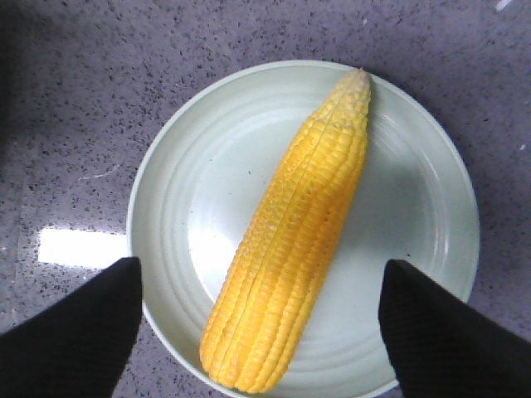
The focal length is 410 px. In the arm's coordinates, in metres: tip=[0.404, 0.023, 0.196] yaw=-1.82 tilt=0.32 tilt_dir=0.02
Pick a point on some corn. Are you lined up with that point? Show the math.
Corn: pixel (284, 253)
Where the gripper would land: (276, 233)
Error right in the picture ≈ 0.005 m
Error up in the picture ≈ -0.010 m
Picture right, in the arm's axes = (cos(yaw), sin(yaw)) = (cos(-1.82), sin(-1.82)) = (-0.247, -0.969)
Picture up, in the arm's axes = (-sin(yaw), cos(yaw)) = (0.969, -0.247)
Move = error right · picture right + error up · picture up = 0.005 · (-0.247, -0.969) + (-0.010) · (0.969, -0.247) = (-0.011, -0.002) m
New position = tip + move = (0.404, 0.023) + (-0.011, -0.002) = (0.393, 0.021) m
Length of the move = √((-0.011)² + (-0.002)²) = 0.011 m
Lined up (within 0.02 m)? 0.011 < 0.02, so yes
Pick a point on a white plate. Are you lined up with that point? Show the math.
White plate: pixel (207, 167)
Where the gripper would land: (276, 233)
Error right in the picture ≈ -0.044 m
Error up in the picture ≈ 0.032 m
Picture right, in the arm's axes = (cos(yaw), sin(yaw)) = (cos(-1.82), sin(-1.82)) = (-0.247, -0.969)
Picture up, in the arm's axes = (-sin(yaw), cos(yaw)) = (0.969, -0.247)
Move = error right · picture right + error up · picture up = -0.044 · (-0.247, -0.969) + 0.032 · (0.969, -0.247) = (0.042, 0.035) m
New position = tip + move = (0.404, 0.023) + (0.042, 0.035) = (0.446, 0.058) m
Length of the move = √(0.042² + 0.035²) = 0.055 m
Lined up (within 0.02 m)? 0.055 ≥ 0.02, so no
